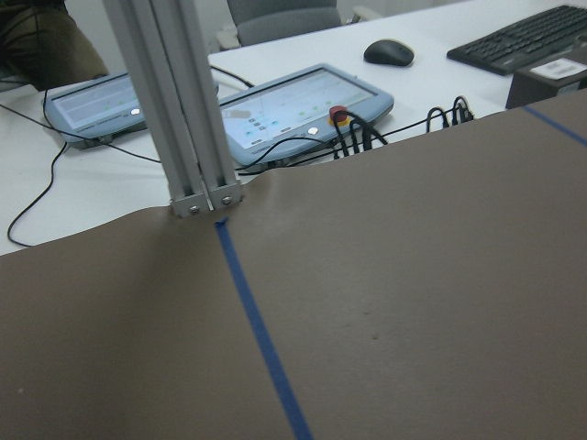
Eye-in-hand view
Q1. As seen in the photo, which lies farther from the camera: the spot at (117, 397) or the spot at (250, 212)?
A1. The spot at (250, 212) is deeper.

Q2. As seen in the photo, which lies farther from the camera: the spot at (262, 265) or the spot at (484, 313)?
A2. The spot at (262, 265) is deeper.

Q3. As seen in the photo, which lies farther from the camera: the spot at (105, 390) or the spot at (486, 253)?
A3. The spot at (486, 253) is deeper.

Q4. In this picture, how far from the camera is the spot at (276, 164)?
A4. The camera is 0.630 m from the spot at (276, 164).

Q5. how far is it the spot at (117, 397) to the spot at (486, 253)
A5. Just about 0.301 m.

